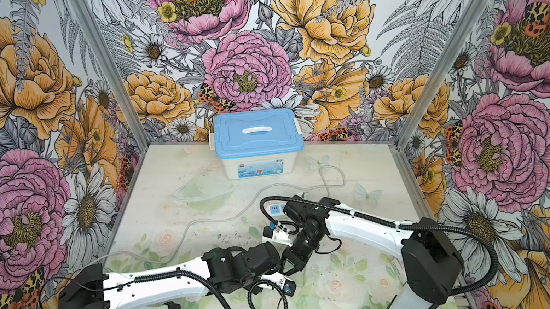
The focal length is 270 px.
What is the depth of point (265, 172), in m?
1.085
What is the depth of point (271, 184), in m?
1.092
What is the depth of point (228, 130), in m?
1.039
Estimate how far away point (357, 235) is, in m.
0.566
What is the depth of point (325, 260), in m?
0.894
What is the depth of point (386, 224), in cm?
51.5
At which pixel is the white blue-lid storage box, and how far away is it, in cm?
(249, 143), 99.9 cm
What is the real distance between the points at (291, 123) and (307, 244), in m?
0.529
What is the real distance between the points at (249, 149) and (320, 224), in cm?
44.2
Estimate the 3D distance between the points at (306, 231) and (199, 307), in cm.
40.4
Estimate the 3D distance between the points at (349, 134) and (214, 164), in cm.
64.0
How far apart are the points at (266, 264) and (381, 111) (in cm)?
88.3
